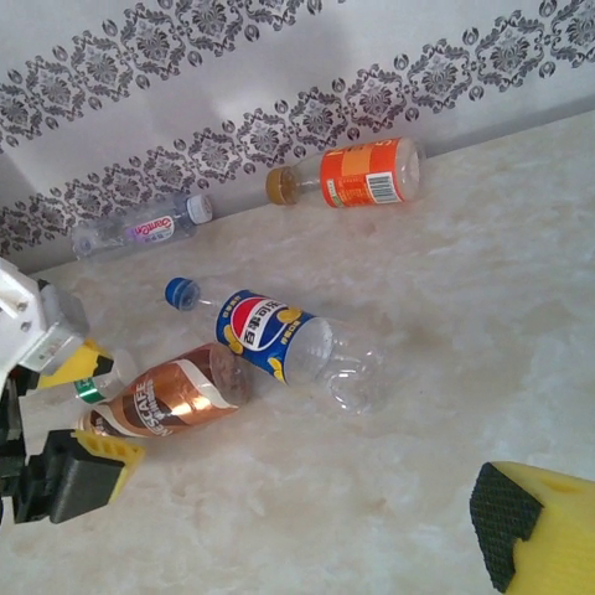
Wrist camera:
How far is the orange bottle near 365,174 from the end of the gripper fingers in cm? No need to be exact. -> 40 cm
